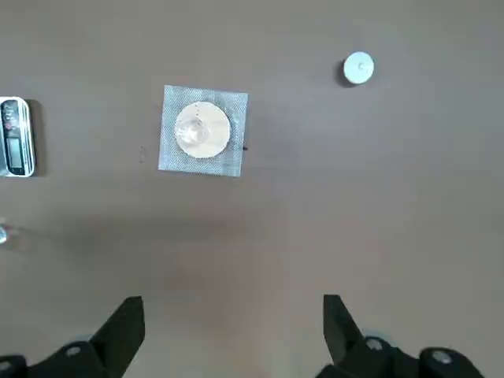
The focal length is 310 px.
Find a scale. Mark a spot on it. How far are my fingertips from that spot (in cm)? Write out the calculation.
Where the fingertips would meet: at (236, 297), depth: about 15.6 cm
Scale: at (16, 153), depth: about 57.4 cm
Ahead = object depth - fingertip depth = 57.4 - 15.6 = 41.8 cm
Right of the fingertips: about -43.9 cm
Down from the fingertips: about -12.4 cm
Straight-line distance = sqrt(ahead^2 + right^2 + down^2) = sqrt(41.8^2 + (-43.9)^2 + (-12.4)^2) = 61.9 cm
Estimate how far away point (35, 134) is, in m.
0.589
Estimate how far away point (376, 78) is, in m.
0.559
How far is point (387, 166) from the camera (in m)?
0.585
